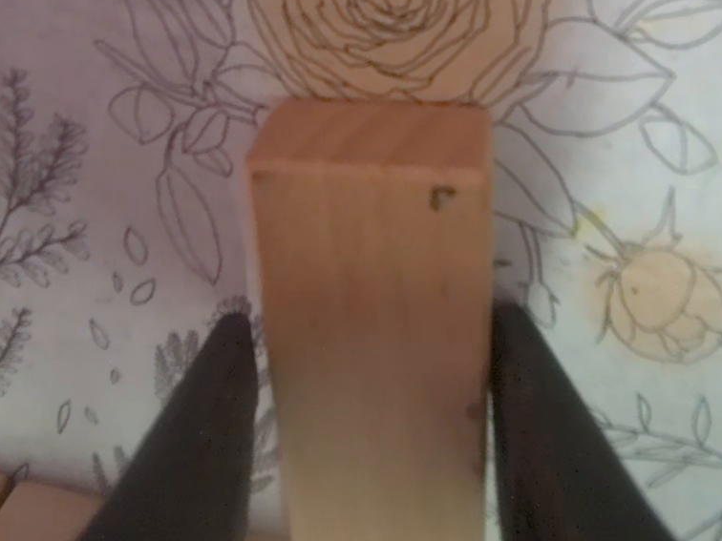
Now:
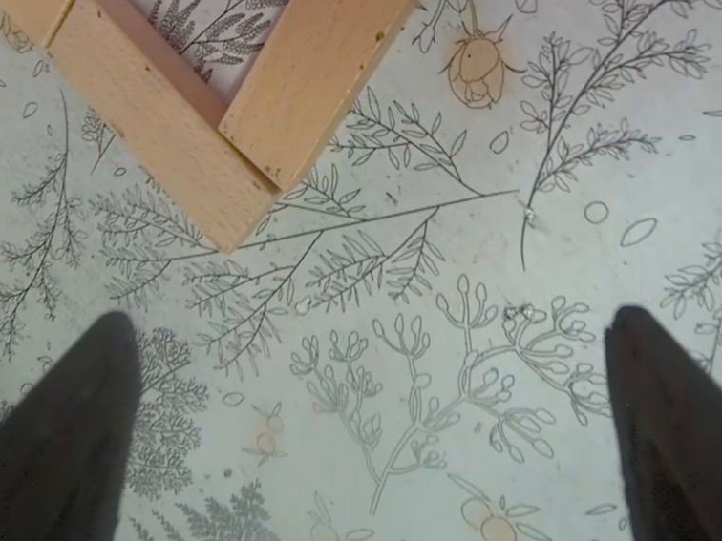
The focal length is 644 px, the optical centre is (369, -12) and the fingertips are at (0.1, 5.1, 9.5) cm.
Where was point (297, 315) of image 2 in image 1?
out of view
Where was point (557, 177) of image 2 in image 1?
out of view
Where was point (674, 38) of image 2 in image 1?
out of view
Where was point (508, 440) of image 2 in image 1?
out of view
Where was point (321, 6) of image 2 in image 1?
[334, 421]
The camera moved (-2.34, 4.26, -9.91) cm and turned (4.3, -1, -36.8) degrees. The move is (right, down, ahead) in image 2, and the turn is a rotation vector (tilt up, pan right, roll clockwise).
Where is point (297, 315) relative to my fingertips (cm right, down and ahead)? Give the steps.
Match in image 1: out of view, so can't triangulate
Depth ≈ 21.6 cm
Right of the camera ≈ -2.4 cm
Down from the camera ≈ 10.3 cm
From the fingertips = (right, down, depth) − fingertips = (-2.4, 10.3, 21.6) − (0.1, 5.1, 9.5) = (-2.5, 5.2, 12.1) cm
Between the fingers? no
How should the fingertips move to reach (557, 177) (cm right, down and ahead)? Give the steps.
Match in image 1: out of view, so can't triangulate
Depth ≈ 18.1 cm
Right of the camera ≈ 5.3 cm
Down from the camera ≈ 5.0 cm
From the fingertips = (right, down, depth) − fingertips = (5.3, 5.0, 18.1) − (0.1, 5.1, 9.5) = (5.2, -0.1, 8.6) cm
Between the fingers? no
